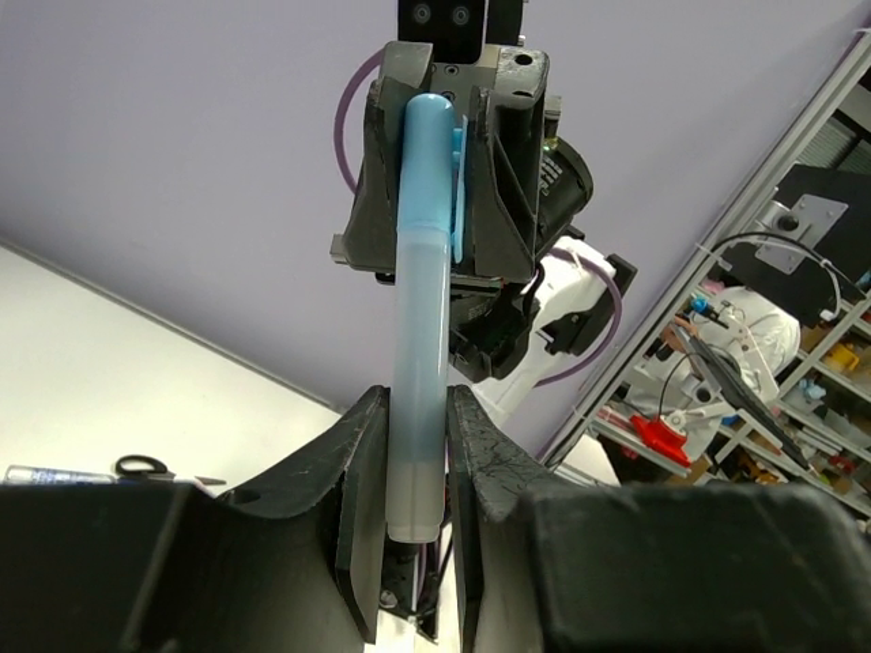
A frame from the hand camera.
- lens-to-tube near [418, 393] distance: 13.4 cm
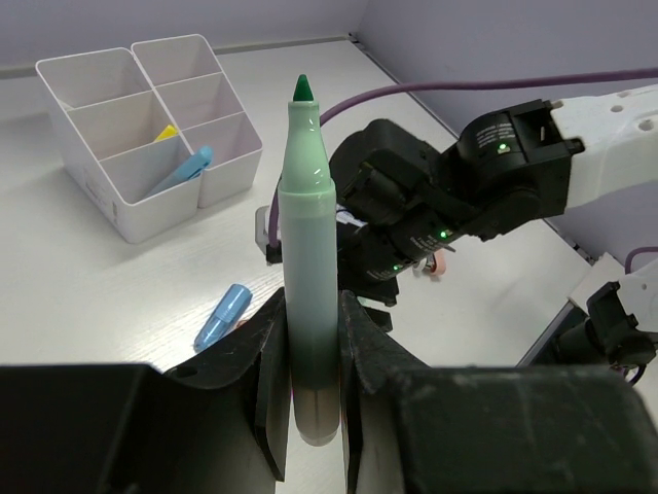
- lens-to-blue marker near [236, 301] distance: 43.7 cm
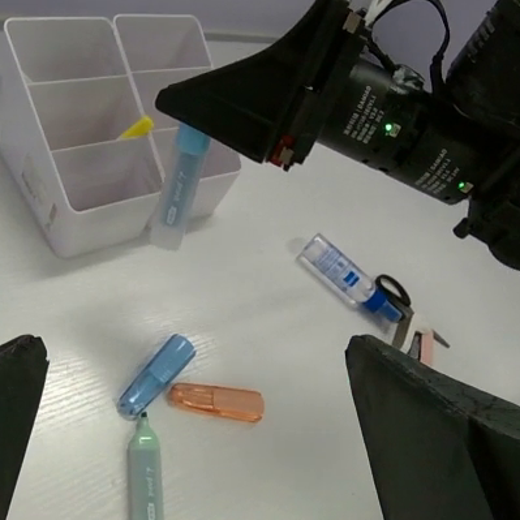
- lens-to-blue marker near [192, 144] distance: 33.4 cm
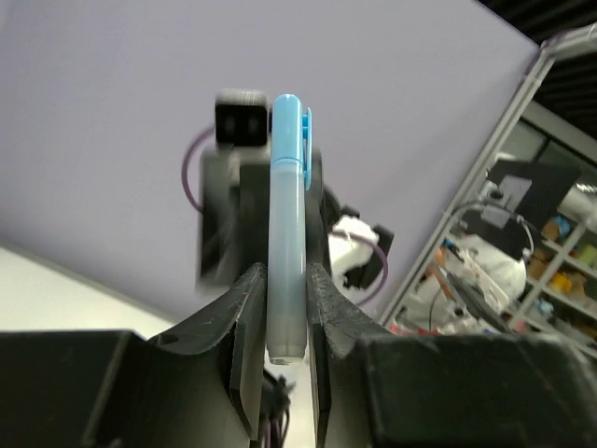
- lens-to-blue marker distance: 15.7 cm
